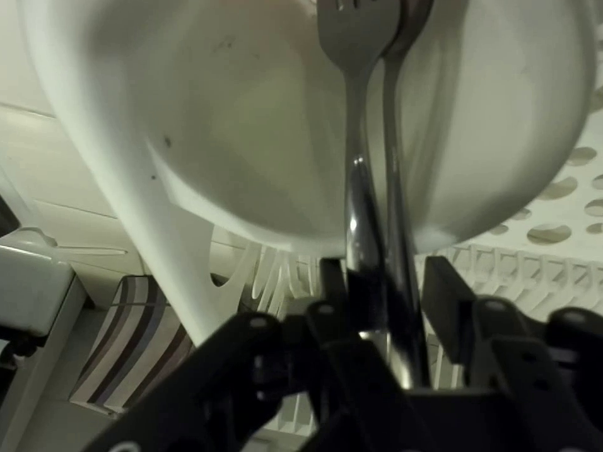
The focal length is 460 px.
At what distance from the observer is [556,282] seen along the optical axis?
0.990ft

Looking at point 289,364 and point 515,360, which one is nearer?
point 515,360

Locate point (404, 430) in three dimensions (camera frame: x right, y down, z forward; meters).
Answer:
(0.017, 0.033, 0.075)

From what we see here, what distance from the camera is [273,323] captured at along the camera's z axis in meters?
0.118

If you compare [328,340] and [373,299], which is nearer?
[328,340]

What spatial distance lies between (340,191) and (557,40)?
8.1 centimetres

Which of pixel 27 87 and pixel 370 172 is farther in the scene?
pixel 27 87

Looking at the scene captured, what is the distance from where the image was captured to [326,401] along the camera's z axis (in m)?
0.104

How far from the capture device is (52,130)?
1.030 feet

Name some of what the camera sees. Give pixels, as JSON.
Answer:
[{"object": "white cup", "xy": [268, 132]}, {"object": "fork", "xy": [357, 69]}]

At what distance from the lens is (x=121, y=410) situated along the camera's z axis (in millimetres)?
395

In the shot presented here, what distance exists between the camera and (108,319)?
0.465m

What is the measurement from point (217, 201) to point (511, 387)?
97 millimetres

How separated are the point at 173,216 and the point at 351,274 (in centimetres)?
6.2

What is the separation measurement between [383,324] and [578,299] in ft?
0.710

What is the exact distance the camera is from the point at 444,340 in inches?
5.59

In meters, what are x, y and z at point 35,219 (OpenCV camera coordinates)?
(-0.258, -0.006, 0.449)

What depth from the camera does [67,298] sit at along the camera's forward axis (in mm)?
523
